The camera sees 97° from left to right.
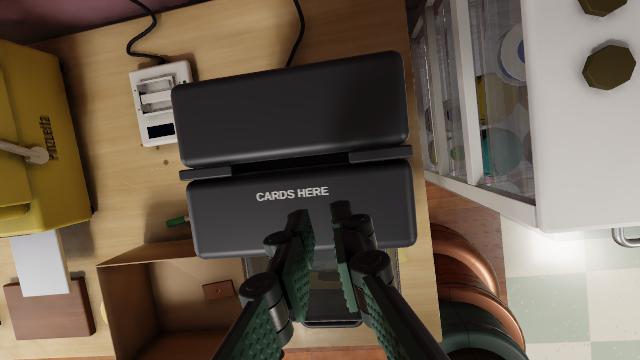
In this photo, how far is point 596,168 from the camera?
0.249m

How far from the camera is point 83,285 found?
0.556 meters

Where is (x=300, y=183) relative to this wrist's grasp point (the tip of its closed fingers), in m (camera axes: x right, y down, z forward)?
(-0.017, -0.030, 0.068)

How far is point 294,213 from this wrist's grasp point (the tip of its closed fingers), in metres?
0.023

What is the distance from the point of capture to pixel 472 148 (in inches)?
16.16

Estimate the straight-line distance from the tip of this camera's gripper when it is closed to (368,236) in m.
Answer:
0.035

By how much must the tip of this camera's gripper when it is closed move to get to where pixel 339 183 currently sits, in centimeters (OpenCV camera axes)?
(1.5, -3.0, 6.4)

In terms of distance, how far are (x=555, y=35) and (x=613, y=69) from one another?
5.2 centimetres

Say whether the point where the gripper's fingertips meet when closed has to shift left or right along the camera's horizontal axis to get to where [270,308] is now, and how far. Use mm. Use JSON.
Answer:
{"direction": "left", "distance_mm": 20}

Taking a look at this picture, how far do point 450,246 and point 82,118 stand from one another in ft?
3.674

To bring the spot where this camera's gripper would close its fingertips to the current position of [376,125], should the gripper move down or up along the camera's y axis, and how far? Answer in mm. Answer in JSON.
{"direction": "up", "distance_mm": 75}

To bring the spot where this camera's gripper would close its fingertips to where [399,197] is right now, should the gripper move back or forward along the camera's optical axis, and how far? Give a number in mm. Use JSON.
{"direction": "forward", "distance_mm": 58}

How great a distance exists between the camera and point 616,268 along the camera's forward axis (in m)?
1.161

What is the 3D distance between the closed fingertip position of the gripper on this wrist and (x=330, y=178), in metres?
0.073

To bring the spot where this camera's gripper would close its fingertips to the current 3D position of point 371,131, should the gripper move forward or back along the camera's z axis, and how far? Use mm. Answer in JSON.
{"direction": "forward", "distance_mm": 56}

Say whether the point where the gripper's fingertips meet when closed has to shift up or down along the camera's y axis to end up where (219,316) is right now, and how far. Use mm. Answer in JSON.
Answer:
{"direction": "down", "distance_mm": 220}

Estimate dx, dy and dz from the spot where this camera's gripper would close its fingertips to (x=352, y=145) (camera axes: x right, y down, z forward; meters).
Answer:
(0.025, -0.061, 0.061)

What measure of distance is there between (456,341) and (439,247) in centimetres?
41.5

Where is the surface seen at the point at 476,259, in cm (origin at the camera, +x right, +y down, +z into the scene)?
(57.5, 29.2, 104.4)

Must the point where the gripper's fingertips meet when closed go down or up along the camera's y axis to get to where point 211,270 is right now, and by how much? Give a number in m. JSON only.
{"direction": "down", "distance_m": 0.132}
